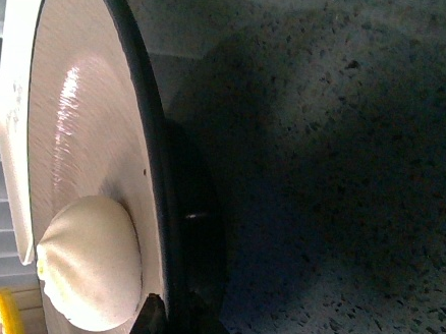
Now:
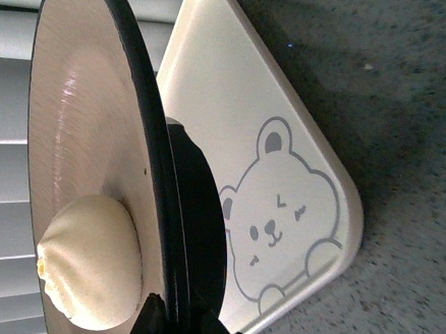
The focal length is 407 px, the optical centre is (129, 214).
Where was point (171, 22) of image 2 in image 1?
out of view
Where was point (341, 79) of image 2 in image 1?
out of view
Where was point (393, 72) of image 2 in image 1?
out of view
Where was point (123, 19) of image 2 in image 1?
on the gripper
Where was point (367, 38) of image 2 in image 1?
out of view
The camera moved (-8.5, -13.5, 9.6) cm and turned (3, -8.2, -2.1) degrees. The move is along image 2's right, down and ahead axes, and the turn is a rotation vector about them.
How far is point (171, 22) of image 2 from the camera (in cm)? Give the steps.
In image 1: out of view, so can't triangulate
Depth ≈ 35.0 cm
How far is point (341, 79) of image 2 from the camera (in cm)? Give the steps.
In image 1: out of view, so can't triangulate
Depth ≈ 19.6 cm
